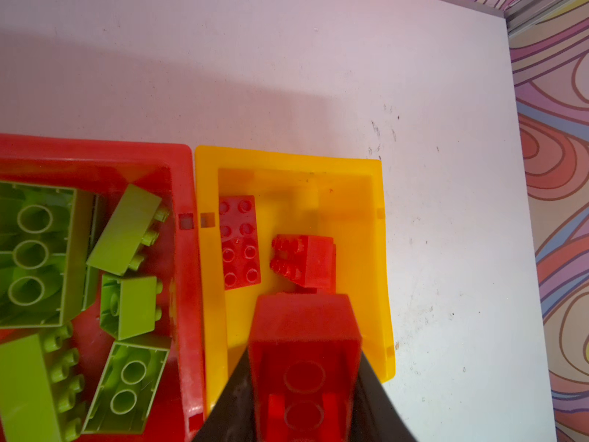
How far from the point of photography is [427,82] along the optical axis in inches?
12.00

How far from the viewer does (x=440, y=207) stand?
1.010ft

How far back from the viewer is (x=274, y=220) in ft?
0.710

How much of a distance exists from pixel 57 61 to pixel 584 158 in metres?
0.647

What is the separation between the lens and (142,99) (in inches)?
7.17

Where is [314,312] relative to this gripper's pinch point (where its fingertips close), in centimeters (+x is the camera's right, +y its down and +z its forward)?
(0.4, -2.3, -1.8)

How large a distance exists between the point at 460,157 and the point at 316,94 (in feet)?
0.735

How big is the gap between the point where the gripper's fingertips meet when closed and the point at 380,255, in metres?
0.098

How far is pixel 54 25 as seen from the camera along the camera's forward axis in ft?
0.539

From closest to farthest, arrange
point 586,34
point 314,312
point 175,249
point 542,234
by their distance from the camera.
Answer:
point 314,312, point 175,249, point 586,34, point 542,234

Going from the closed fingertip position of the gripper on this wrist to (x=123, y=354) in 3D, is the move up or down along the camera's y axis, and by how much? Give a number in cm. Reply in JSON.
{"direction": "down", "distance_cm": 2.6}

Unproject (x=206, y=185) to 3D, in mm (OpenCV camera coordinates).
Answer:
(-43, -16, 123)

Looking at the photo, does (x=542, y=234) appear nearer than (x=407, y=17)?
No

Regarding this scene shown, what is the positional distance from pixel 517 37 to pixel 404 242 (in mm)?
450

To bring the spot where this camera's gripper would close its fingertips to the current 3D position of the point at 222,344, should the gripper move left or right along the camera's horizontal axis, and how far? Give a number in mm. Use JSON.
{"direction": "left", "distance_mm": 37}

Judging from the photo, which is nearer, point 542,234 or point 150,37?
point 150,37

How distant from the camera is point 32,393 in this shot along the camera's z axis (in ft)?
0.427

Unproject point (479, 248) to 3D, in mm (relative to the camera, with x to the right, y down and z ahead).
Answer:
(259, 36, 337)

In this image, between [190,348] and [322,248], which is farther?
[322,248]

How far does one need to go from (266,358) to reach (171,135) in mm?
175

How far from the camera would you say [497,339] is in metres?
0.349

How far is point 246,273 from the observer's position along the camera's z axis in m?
0.183

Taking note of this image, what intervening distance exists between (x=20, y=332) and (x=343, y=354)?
170 millimetres

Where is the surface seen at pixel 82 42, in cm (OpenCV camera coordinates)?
(-14.3, -11.3, 17.0)

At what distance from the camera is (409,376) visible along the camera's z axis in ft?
0.920

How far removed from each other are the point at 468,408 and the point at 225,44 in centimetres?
47.9

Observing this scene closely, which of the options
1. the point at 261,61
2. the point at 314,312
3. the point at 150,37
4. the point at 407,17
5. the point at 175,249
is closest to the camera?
the point at 314,312
